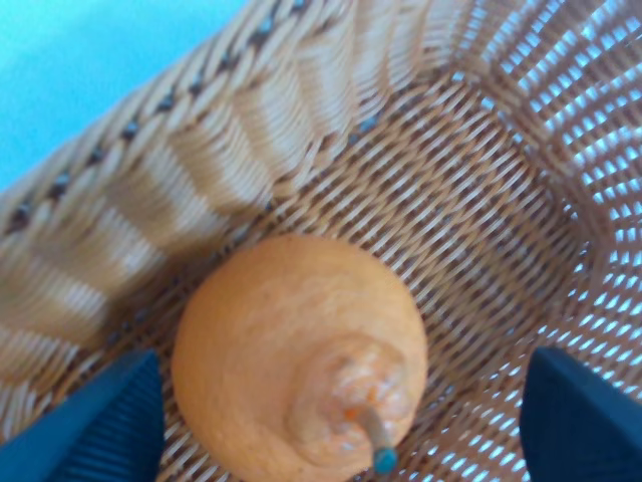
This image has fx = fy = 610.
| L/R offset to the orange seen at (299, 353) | Left by 0.01 metres. |
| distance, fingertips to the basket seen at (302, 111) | 0.10 metres. |
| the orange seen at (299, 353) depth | 0.16 metres. |
